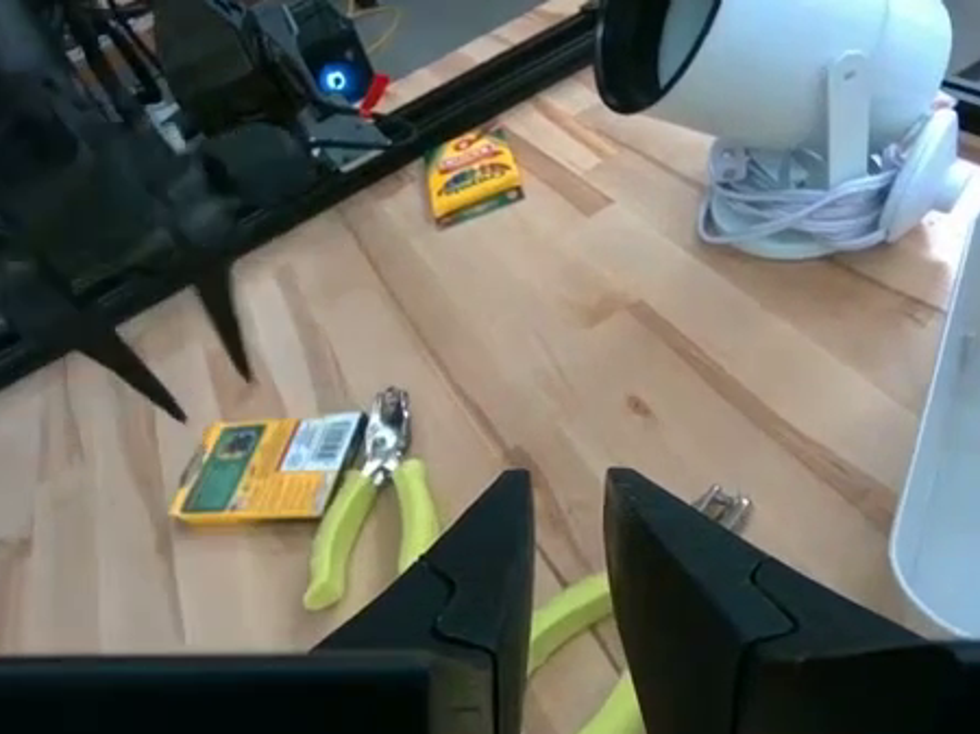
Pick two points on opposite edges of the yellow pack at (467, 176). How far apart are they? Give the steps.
True size ≈ 7.2 cm
Opposite edges: (429, 191), (512, 159)
Size in the image = √((512 - 429)² + (191 - 159)²) = 89 px
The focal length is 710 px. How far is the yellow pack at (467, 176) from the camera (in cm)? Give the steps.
Distance from the camera = focal length · true size / size in the image = 710 · 7.2 / 89 = 57.4 cm
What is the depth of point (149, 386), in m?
0.337
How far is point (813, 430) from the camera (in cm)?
33.2
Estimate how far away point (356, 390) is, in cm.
45.0
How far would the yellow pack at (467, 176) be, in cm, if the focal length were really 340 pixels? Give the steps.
Distance from the camera = focal length · true size / size in the image = 340 · 7.2 / 89 = 27.5 cm
